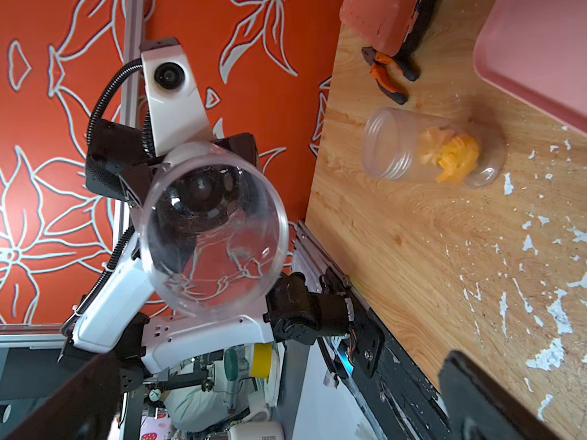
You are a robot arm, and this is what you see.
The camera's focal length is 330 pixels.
The gap from the gripper tips to the jar is around 10 in.
The planar move that aligns the end effector with the pink tray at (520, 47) is 9 in right and 2 in up.
In the pointing direction, the distance still to close between the jaws and the pink tray is 11 in.
